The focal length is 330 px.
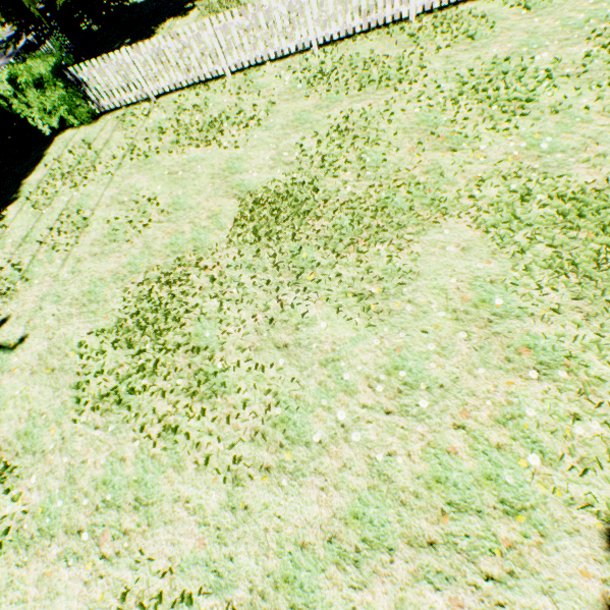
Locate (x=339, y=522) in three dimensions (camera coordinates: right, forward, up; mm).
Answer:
(348, 3313, -2205)

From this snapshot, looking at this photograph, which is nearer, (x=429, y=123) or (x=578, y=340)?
(x=578, y=340)

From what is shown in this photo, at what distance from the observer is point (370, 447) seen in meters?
3.59

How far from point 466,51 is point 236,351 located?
26.0 ft

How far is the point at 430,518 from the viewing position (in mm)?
3154

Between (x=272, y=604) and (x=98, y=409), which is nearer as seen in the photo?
(x=272, y=604)

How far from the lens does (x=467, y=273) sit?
436cm

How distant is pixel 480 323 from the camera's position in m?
3.99

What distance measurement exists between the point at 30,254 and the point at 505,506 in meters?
9.61

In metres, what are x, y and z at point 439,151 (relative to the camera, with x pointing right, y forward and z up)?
(2.33, 5.67, 2.67)

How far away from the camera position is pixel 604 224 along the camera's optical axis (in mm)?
4153

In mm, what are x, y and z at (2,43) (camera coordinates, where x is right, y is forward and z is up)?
(-19748, 20899, 17077)

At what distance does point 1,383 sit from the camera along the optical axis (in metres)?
5.46

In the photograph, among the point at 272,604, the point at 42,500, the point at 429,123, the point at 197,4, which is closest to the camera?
the point at 272,604

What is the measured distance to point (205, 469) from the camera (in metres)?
3.87

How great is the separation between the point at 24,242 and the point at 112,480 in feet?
21.5

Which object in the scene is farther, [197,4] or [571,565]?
[197,4]

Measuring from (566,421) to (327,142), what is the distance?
5.88 meters

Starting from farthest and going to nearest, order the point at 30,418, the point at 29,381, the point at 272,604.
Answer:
1. the point at 29,381
2. the point at 30,418
3. the point at 272,604

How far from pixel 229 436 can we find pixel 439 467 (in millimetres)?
2405

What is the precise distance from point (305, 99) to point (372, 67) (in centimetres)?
175

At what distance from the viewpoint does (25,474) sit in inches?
176

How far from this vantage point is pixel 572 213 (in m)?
4.38
